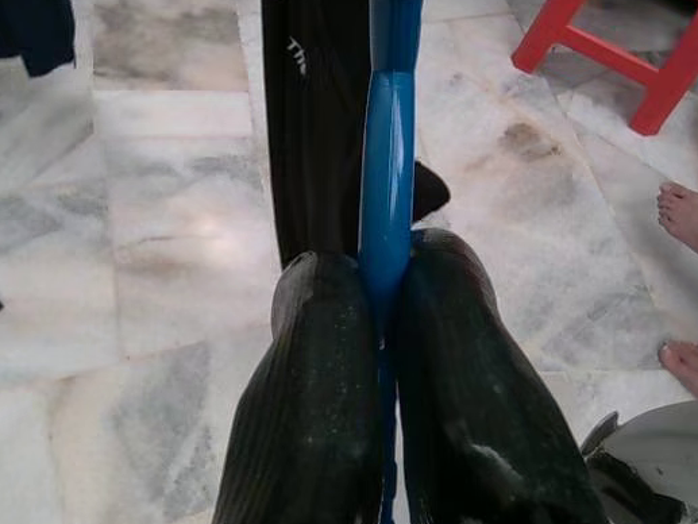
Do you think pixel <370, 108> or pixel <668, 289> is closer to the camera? Out of pixel <370, 108> and pixel <668, 289>, closest to the camera is pixel <370, 108>.
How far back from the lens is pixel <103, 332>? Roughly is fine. Measured from the camera, pixel <103, 332> is 894 millimeters away.
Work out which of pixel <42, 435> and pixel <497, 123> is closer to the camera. Between pixel <42, 435> and pixel <497, 123>, the lens is nearest to pixel <42, 435>.
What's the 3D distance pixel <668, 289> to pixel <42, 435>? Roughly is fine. Pixel <668, 289> and pixel <42, 435> sit about 1091 millimeters from each other.
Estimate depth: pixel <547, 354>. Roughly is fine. Looking through the camera, pixel <547, 354> is about 952 millimeters away.
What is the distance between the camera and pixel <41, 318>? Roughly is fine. From the viewpoint of this photo, pixel <41, 318> is 896 millimeters away.
